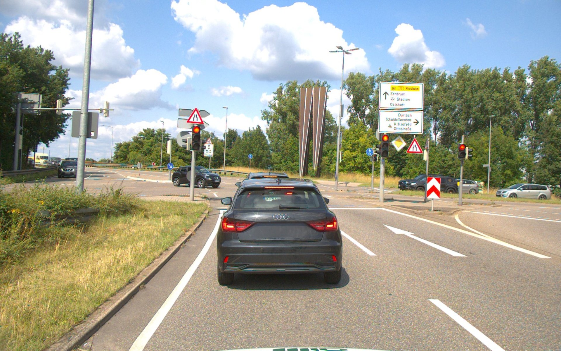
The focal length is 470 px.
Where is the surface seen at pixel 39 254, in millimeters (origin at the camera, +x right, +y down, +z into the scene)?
(-3480, 1112, 6688)

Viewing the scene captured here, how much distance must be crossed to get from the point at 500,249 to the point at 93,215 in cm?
901

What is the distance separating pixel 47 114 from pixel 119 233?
1560 inches

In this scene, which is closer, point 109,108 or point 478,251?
point 478,251

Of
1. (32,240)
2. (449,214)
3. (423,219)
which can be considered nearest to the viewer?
(32,240)

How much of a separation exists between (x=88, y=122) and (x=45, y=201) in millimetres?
3292

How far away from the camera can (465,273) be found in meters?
7.45

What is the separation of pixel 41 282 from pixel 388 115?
809 inches

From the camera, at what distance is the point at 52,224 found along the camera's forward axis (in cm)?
841

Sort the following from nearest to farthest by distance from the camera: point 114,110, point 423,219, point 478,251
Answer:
point 478,251 < point 423,219 < point 114,110

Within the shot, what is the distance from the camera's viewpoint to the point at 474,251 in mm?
9414

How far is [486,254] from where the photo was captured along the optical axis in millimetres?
9160

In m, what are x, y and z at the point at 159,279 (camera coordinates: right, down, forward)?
(-1.83, 1.48, 6.86)

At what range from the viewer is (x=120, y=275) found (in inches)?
250

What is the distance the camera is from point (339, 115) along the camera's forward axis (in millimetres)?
35595

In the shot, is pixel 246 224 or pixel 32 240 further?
pixel 32 240

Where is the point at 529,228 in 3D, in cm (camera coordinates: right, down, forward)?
(736, 161, 1420)

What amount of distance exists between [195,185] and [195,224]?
22518 millimetres

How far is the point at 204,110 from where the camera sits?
74.6 feet

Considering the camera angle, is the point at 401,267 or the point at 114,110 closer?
the point at 401,267

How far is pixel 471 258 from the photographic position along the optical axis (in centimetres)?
872

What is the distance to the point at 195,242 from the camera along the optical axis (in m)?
10.2

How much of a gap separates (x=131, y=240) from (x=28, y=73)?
128 ft
